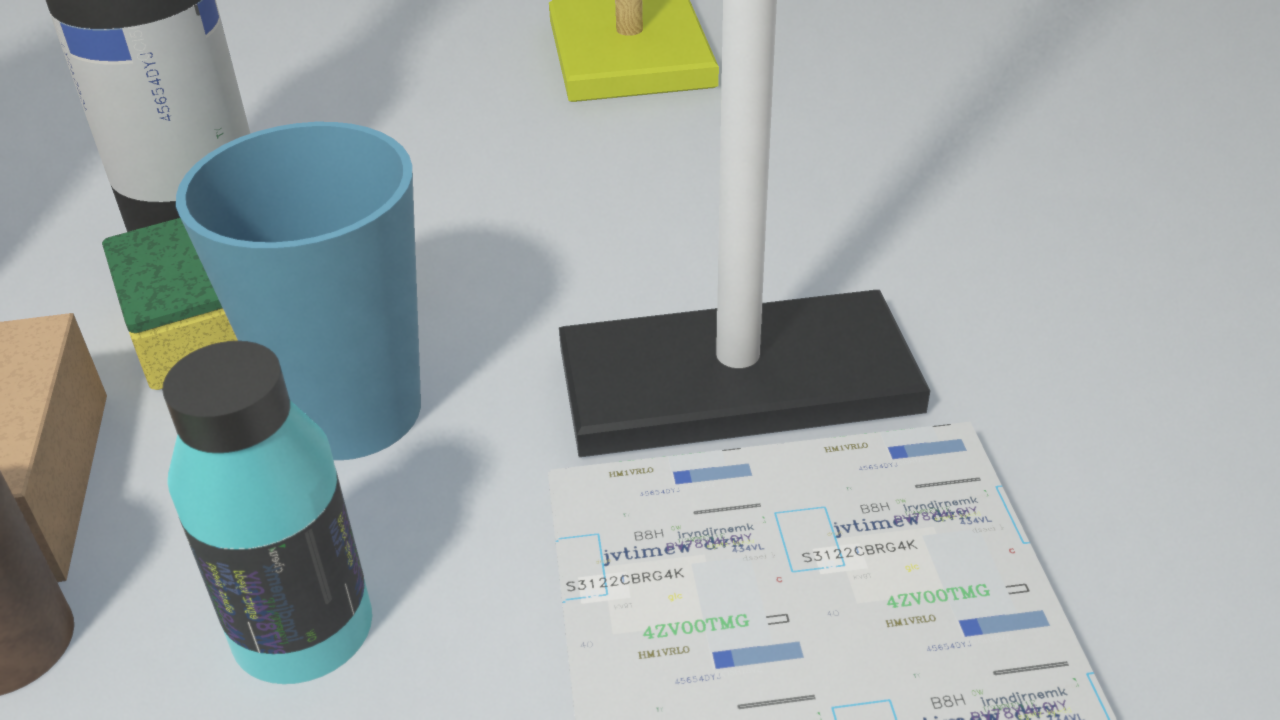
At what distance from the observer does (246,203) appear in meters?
0.432

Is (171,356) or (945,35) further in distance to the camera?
(945,35)

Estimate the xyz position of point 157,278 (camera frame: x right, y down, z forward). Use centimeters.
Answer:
(-18.3, -3.1, 47.6)

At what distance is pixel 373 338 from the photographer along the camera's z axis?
415mm

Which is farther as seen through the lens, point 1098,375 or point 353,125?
point 1098,375

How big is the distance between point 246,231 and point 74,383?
0.083 meters

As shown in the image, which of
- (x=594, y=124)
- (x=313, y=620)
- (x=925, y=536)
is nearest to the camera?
(x=313, y=620)

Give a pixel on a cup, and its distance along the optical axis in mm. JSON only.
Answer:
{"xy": [322, 283], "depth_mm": 388}

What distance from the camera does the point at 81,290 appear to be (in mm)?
530

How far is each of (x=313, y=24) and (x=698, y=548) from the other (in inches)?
18.02

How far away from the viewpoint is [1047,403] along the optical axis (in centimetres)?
46.2

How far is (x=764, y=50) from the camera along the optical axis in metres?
0.378

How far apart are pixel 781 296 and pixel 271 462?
0.247 m

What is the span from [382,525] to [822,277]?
0.212 m

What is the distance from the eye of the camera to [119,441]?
1.507 ft

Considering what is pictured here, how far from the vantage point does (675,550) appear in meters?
0.396

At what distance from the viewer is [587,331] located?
0.477m

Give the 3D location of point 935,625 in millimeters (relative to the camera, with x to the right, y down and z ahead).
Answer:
(87, 79, 371)
